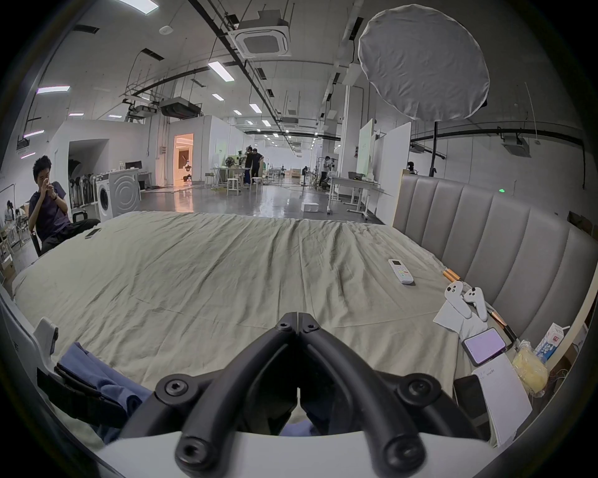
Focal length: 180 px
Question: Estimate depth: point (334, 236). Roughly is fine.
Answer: 0.8 meters

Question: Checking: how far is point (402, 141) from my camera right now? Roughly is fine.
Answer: 2.2 meters

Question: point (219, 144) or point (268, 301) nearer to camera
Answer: point (268, 301)

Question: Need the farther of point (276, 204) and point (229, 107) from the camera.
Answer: point (229, 107)

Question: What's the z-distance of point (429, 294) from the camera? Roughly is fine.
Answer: 0.4 meters

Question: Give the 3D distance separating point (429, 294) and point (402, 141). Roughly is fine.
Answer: 2.7 meters

